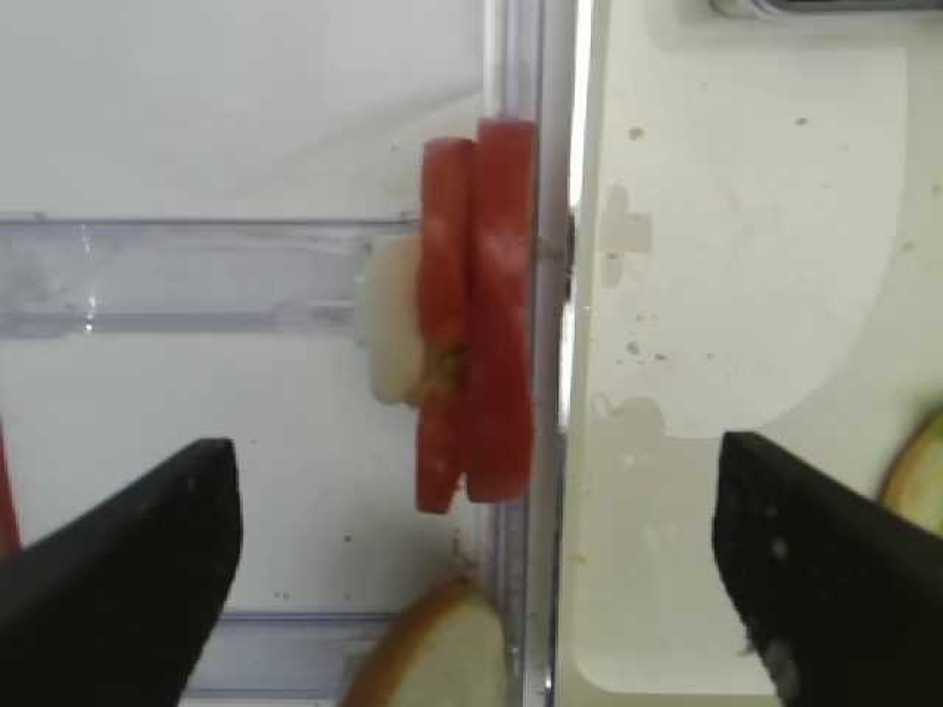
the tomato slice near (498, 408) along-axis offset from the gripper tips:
3.8 centimeters.
